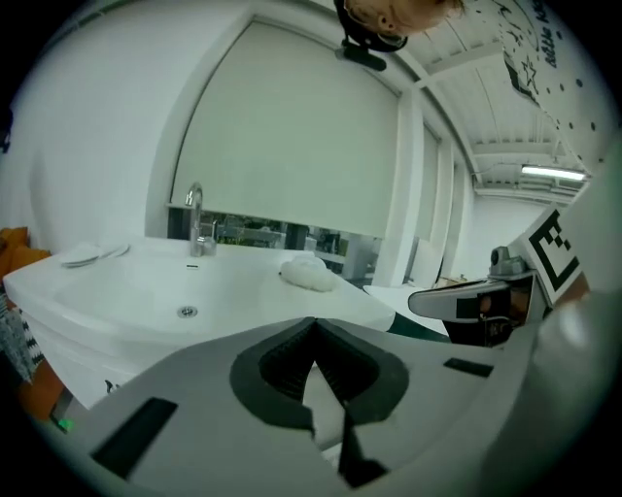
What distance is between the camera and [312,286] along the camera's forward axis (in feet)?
1.395

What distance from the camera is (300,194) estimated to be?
830 millimetres

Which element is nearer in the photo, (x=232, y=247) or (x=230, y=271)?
(x=230, y=271)

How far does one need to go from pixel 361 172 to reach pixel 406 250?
0.801m

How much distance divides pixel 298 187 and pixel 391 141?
3.354ft

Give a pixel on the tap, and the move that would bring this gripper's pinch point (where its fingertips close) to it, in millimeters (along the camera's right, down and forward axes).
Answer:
[195,218], offset (-423, -157, 319)

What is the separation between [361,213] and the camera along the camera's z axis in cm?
106.7

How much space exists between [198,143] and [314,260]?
0.804 meters

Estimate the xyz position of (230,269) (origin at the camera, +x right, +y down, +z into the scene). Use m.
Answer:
(-0.279, 0.071, 0.451)

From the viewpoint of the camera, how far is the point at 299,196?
82.9cm

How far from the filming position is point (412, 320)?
1.594 ft

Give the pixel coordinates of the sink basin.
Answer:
(147, 291)

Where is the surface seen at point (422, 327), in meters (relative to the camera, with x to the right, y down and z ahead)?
(0.428, 0.315, 0.459)

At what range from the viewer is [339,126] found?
0.819 metres

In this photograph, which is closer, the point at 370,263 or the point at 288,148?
the point at 288,148

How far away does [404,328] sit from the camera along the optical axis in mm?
527

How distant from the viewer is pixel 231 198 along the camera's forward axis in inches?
26.38

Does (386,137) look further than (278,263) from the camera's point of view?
Yes

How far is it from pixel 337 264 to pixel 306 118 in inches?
57.80
